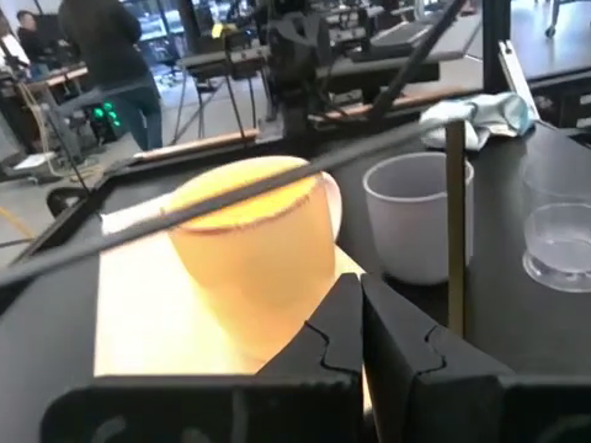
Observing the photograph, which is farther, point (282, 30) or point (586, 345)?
point (282, 30)

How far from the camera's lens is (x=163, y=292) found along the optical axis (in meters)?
0.336

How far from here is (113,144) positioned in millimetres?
4506

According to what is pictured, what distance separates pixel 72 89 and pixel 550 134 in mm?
5017

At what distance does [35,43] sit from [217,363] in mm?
4831

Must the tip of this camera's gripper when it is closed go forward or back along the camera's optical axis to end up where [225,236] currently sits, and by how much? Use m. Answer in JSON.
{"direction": "forward", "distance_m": 0.075}

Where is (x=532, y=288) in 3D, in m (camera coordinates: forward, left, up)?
(0.303, -0.189, -0.054)

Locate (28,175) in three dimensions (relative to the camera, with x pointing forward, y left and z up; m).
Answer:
(3.854, 2.470, 0.427)

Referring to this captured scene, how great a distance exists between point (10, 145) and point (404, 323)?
492.0 cm

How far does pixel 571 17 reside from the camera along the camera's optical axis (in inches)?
157.58

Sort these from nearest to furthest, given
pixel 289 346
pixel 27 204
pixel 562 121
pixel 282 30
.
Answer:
pixel 289 346 < pixel 282 30 < pixel 562 121 < pixel 27 204

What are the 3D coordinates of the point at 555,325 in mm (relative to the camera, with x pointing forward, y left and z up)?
(269, -186, -74)

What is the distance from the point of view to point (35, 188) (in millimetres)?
3795

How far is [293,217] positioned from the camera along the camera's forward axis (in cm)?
18.9

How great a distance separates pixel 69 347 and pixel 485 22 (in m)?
0.743

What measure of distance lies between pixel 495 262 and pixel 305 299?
0.693ft

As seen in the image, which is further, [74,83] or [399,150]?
[74,83]

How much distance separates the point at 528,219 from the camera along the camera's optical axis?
0.296 metres

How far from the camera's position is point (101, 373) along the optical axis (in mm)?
270

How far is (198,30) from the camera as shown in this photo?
3.788 ft

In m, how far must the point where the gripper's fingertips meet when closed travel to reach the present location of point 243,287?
0.103

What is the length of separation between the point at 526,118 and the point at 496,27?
204 millimetres

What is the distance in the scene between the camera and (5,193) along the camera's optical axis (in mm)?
3878

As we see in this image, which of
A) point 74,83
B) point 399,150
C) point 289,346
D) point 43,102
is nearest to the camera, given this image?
point 289,346

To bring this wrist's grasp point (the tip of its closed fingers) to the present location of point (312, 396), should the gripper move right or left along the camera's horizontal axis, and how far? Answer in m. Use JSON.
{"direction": "left", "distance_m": 0.016}

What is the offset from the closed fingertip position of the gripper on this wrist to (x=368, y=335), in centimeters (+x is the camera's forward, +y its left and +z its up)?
(-2.3, 0.2, -0.5)
